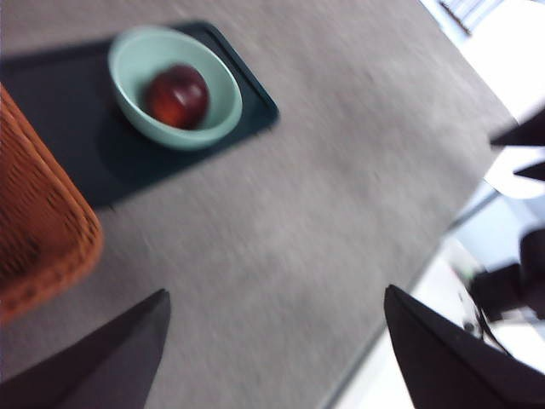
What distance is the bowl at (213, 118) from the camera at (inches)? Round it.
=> 16 in.
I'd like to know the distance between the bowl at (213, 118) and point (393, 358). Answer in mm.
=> 325 mm.
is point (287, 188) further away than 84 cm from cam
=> No.
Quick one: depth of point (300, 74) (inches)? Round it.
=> 22 in.
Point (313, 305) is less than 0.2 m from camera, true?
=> No.
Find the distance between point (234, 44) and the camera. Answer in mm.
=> 521 mm.
